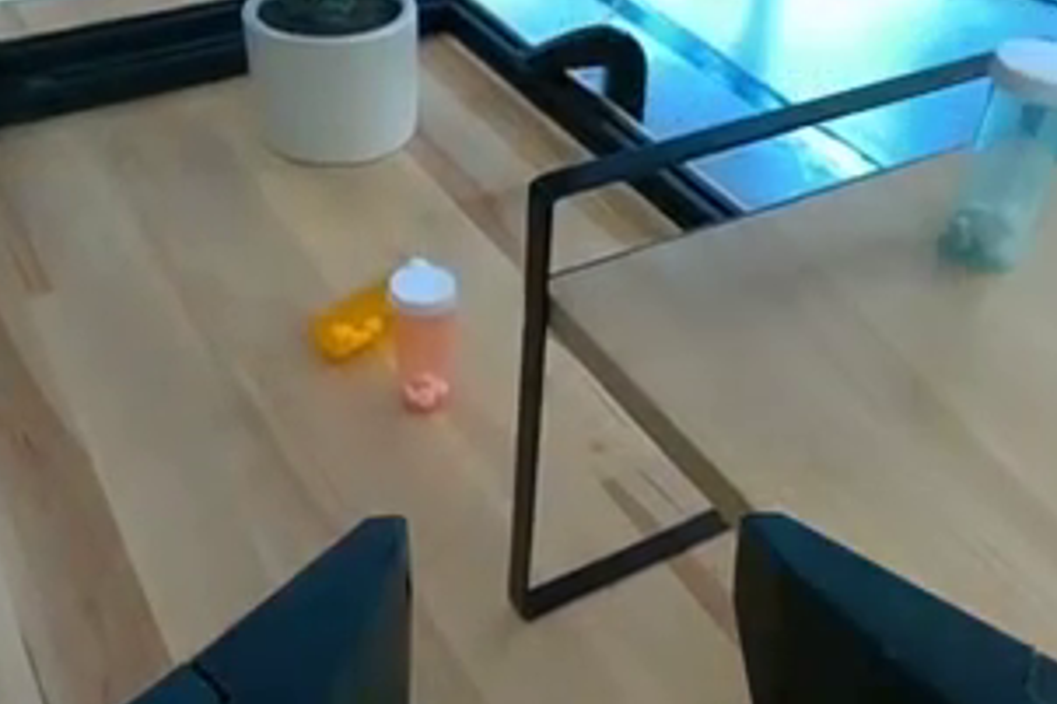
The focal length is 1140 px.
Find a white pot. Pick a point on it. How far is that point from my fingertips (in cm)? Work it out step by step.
Where the fingertips would meet: at (595, 559), depth ~ 10.9 cm
White pot: at (341, 57), depth ~ 60.9 cm
Forward = object depth - fingertip depth = 60.9 - 10.9 = 50.0 cm
Right of the fingertips ~ -8.8 cm
Down from the fingertips ~ -18.4 cm
Distance = sqrt(forward**2 + right**2 + down**2) = sqrt(50.0**2 + (-8.8)**2 + (-18.4)**2) = 54.0 cm
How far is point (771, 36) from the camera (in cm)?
276.7
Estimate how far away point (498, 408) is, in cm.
49.8
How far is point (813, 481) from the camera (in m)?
0.27
